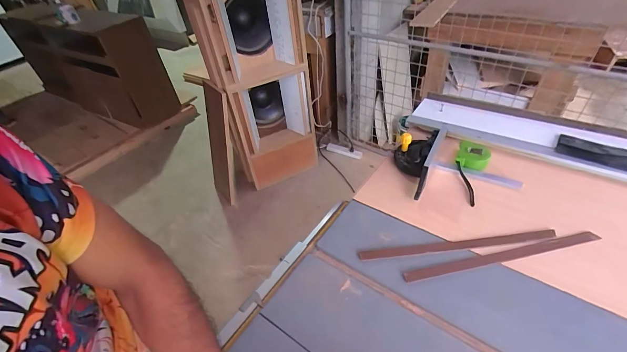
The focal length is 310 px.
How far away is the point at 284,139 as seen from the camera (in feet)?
5.935

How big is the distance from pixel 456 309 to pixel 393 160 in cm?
36.9

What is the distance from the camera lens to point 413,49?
132.0 centimetres

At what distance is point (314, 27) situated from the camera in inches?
61.38

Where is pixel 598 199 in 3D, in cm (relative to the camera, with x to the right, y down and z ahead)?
(58.6, 4.8, 62.9)

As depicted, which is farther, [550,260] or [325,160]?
[325,160]

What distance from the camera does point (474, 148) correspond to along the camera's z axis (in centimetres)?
75.1

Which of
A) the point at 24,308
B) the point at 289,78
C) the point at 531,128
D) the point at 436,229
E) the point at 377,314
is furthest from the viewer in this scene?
the point at 289,78

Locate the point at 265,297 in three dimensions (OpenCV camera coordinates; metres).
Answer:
(-0.091, 0.233, 0.585)

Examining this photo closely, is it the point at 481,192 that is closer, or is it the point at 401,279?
the point at 401,279

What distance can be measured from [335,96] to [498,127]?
1.177 metres

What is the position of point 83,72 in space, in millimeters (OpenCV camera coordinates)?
(-1540, -692, 2048)

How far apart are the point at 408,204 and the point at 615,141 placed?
1.659ft

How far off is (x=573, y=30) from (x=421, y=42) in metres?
0.505

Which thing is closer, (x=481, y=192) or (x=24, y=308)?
(x=24, y=308)

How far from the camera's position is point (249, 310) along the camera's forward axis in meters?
0.574

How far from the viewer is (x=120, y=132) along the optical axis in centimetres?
218.0

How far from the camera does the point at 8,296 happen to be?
20.1 cm

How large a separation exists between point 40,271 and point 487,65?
141.6cm

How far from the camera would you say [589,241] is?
1.877 ft

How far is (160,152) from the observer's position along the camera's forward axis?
219.8cm

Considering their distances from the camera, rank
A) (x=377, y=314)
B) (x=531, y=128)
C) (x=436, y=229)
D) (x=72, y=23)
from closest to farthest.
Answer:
(x=377, y=314) → (x=436, y=229) → (x=531, y=128) → (x=72, y=23)

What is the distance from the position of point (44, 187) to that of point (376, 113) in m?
1.650
